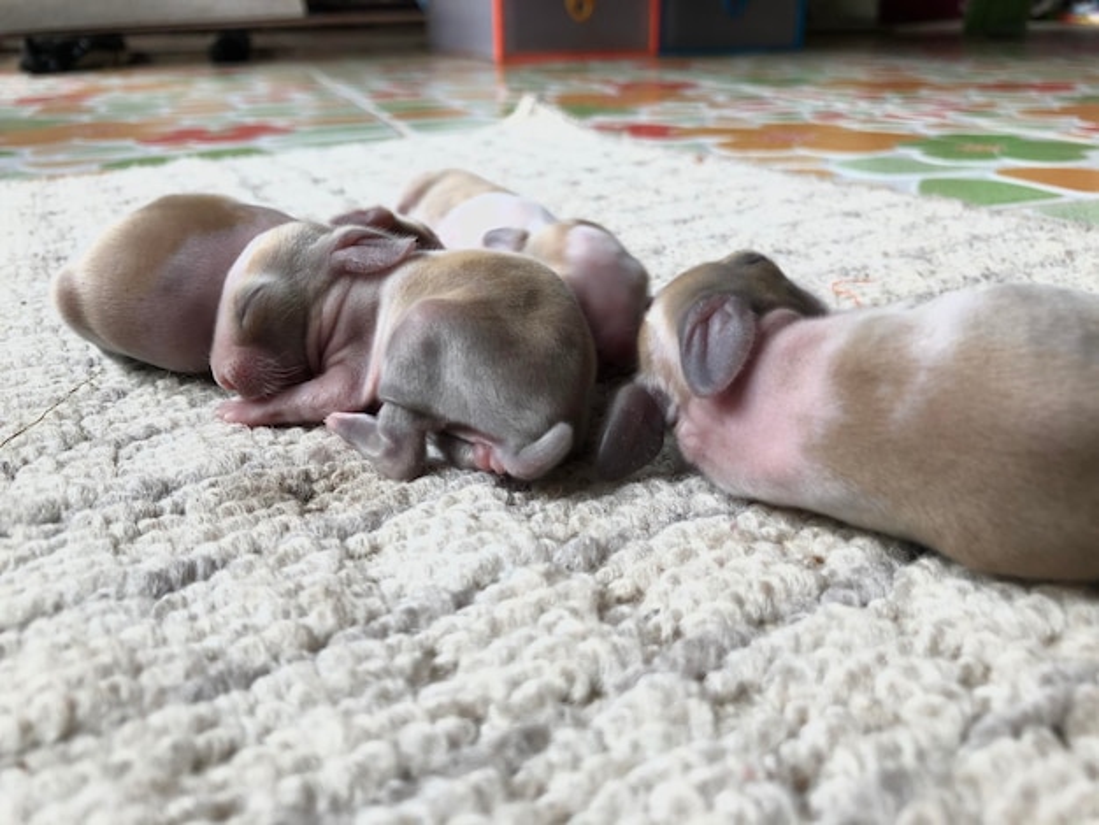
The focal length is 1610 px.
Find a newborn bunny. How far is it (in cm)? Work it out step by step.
Position in the image: (404, 350)
Edges: (222, 308), (590, 388)
Apparent size = √((590 - 222)² + (388 - 308)²) = 377 px
Actual size ≈ 7.5 cm
Depth = focal length × actual size / apparent size = 1610 × 7.5 / 377 = 32.0 cm
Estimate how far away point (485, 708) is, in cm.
25.2
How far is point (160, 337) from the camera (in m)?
0.353
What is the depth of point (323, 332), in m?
0.338
